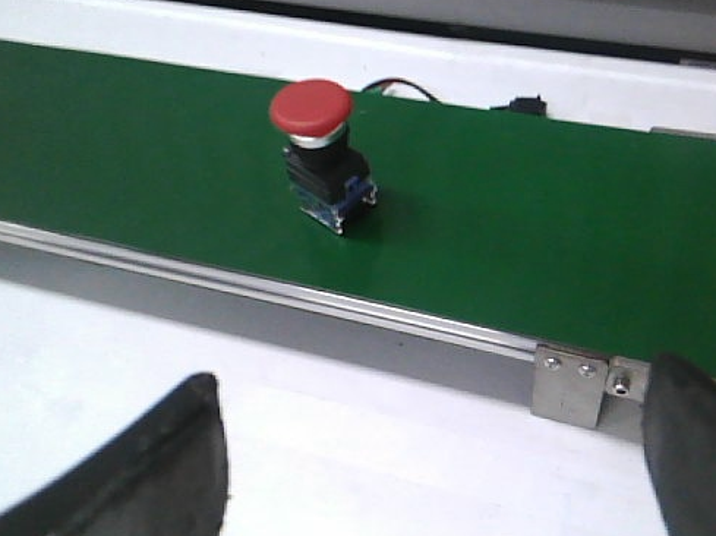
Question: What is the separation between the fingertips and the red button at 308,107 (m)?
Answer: 0.225 meters

